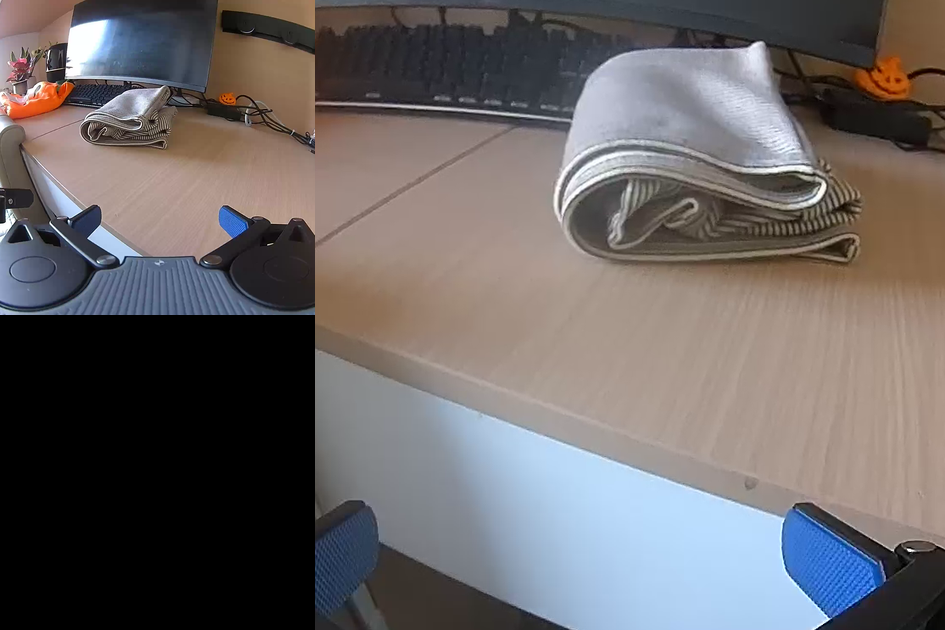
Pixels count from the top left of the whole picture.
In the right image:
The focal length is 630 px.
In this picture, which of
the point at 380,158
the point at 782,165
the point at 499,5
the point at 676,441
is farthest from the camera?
the point at 499,5

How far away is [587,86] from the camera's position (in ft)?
1.34

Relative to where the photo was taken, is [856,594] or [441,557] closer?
[856,594]

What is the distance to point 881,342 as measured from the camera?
302 mm

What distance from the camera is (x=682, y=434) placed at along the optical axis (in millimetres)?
237

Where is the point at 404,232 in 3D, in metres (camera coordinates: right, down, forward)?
(-0.127, -0.048, 0.343)

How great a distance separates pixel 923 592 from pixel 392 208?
1.179 feet

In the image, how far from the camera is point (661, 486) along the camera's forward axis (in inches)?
9.50

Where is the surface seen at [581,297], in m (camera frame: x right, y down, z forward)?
(-0.023, -0.009, 0.305)

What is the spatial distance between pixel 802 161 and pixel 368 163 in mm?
299

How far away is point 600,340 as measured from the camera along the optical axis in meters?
0.28

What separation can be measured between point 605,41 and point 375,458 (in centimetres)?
41.7

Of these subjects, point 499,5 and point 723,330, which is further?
point 499,5

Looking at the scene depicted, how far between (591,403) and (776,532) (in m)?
0.09

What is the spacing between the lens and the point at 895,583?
8.2 centimetres

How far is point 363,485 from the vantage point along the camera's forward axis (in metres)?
0.34

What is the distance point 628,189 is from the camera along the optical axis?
304 millimetres

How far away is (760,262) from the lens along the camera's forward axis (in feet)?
1.15

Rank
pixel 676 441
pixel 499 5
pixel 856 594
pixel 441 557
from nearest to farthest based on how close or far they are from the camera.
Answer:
1. pixel 856 594
2. pixel 676 441
3. pixel 441 557
4. pixel 499 5

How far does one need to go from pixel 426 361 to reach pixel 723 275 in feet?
0.52

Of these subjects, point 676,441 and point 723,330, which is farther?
point 723,330

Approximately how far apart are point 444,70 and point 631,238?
313 millimetres

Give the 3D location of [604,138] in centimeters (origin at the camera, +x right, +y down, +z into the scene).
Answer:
(-1.3, -9.1, 32.1)
